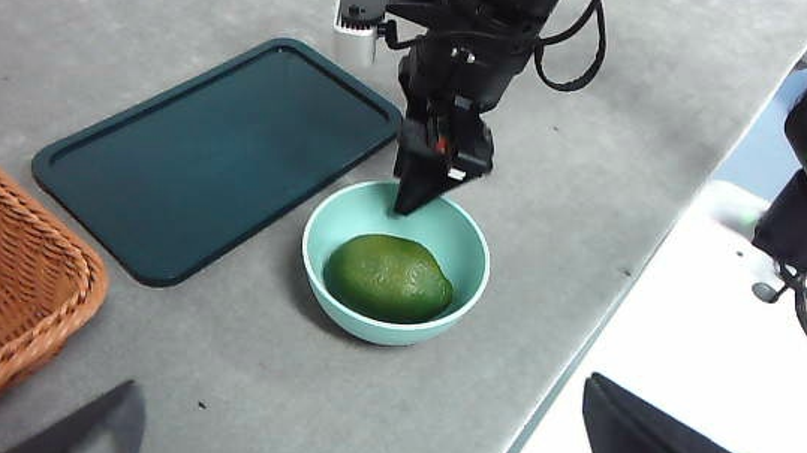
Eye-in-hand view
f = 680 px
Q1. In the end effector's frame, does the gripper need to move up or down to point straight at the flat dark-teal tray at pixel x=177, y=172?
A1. down

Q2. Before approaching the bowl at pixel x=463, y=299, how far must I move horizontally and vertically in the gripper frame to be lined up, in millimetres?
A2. 62 mm right, then 124 mm down

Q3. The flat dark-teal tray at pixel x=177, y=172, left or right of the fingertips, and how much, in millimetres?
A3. 146 mm left

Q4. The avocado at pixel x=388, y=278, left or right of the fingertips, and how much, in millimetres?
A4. 13 mm right

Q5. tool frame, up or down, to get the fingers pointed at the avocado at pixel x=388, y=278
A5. down

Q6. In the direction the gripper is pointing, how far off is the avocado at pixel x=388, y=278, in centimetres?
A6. 29.1 cm

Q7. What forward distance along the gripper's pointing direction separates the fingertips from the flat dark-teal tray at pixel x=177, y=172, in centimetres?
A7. 40.2 cm

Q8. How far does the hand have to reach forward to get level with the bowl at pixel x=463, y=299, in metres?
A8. 0.292 m

